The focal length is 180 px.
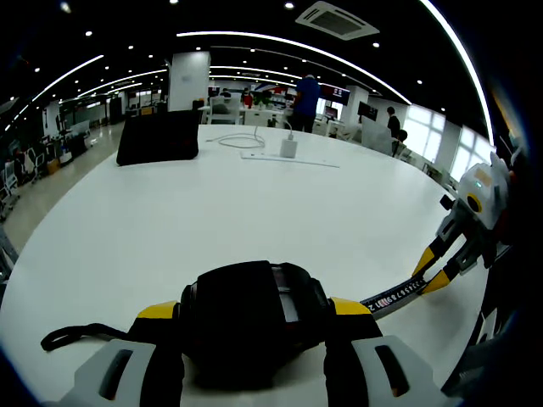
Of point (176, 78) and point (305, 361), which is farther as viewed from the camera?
point (176, 78)

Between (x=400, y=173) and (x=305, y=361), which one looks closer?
(x=305, y=361)

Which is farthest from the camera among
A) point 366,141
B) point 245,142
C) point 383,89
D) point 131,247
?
point 383,89

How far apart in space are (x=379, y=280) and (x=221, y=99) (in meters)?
3.120

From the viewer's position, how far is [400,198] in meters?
0.402

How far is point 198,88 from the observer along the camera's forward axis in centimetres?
390.9

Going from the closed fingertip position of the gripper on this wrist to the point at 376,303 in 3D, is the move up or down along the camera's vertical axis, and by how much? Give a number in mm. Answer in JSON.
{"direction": "down", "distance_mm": 31}

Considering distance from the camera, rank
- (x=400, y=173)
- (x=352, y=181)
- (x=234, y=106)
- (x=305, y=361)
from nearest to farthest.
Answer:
(x=305, y=361)
(x=352, y=181)
(x=400, y=173)
(x=234, y=106)

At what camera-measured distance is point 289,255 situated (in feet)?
0.651

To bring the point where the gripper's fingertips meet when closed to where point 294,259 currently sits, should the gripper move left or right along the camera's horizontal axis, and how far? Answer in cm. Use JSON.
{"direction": "right", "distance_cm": 3.4}

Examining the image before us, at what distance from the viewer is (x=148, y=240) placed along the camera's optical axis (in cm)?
18.5

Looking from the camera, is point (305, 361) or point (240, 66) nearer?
point (305, 361)

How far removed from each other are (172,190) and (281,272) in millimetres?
265

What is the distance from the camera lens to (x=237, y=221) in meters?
0.235

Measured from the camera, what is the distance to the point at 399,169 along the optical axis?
0.763 metres

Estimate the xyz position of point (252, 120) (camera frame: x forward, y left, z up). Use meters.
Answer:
(2.989, 0.162, 1.716)

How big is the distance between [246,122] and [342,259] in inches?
129.30

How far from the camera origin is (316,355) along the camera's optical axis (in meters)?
0.108

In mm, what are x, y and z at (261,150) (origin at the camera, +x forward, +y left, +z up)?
(519, -1, 192)

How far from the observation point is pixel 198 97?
4.060 metres

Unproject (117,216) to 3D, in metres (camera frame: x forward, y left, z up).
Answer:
(0.207, 0.214, -0.003)

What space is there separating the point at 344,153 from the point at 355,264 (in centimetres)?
65.0

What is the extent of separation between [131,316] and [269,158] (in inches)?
17.20

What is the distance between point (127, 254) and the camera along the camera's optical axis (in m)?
0.162

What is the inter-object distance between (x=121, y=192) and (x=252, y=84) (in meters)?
6.377

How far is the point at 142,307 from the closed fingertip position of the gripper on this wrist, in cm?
11.2

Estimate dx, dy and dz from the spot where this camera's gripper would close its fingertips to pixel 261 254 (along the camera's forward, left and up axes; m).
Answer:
(0.079, 0.003, 0.014)
